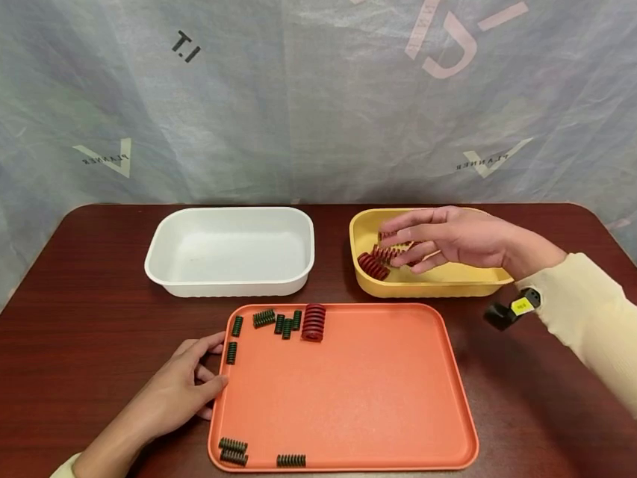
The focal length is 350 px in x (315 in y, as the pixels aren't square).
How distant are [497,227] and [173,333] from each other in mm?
443

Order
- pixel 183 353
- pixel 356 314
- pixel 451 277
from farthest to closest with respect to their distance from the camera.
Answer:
pixel 451 277
pixel 356 314
pixel 183 353

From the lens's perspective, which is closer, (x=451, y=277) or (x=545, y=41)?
(x=545, y=41)

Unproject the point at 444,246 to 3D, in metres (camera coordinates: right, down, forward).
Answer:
(0.159, 0.011, 0.450)

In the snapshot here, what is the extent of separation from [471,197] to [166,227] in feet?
1.816

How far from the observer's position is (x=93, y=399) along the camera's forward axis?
0.445 metres

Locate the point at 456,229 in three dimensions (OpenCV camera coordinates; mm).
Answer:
(151, -11, 388)

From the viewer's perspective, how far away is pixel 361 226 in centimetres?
58.1

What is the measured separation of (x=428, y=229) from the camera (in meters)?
0.403

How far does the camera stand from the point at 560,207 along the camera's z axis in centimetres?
70.9

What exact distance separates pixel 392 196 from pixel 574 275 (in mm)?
375

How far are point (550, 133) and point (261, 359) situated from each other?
57.3 cm

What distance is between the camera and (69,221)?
0.639 meters

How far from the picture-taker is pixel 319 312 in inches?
19.55

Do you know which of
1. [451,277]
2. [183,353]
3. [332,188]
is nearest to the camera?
[183,353]

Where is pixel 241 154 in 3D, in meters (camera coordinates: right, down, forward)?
(-0.125, -0.152, 0.571)

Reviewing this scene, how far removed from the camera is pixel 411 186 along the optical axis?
0.644 meters

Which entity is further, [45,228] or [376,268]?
[45,228]

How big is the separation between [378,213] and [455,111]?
0.197 meters

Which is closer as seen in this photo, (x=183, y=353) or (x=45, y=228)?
(x=183, y=353)

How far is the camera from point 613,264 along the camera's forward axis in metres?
0.620

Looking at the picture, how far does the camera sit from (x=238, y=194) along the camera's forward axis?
65.7 centimetres

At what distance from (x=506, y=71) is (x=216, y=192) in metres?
0.487
